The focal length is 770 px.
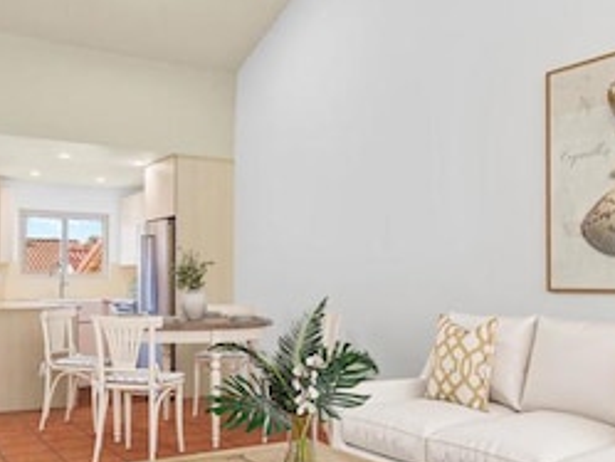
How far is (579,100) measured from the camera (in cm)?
396

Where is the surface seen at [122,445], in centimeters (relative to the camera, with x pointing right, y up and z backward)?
(-121, -143, -520)

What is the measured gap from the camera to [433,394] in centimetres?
398

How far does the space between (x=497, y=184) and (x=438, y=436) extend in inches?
67.2

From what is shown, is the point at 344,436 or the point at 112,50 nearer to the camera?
the point at 344,436

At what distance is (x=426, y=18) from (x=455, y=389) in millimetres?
2508

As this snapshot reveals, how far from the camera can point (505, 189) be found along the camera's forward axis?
4422 millimetres

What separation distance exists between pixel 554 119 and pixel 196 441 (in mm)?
3165

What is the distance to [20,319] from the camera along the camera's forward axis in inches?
260

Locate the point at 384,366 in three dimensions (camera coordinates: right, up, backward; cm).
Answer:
(55, -95, -535)

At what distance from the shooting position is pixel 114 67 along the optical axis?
22.8 ft

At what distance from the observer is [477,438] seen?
10.5 ft

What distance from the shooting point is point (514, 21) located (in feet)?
14.4

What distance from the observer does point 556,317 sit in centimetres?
406

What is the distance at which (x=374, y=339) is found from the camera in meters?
5.43

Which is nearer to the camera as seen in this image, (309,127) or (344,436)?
(344,436)

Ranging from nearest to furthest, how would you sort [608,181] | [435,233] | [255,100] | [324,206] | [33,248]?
1. [608,181]
2. [435,233]
3. [324,206]
4. [255,100]
5. [33,248]

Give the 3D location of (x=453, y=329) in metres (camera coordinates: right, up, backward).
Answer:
(0.79, -0.53, -4.07)

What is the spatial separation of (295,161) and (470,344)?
2.93 meters

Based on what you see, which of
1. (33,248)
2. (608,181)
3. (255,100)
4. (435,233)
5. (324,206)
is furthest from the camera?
(33,248)

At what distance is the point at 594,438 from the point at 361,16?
143 inches

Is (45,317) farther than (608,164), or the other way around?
(45,317)

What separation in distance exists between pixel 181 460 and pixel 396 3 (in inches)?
141
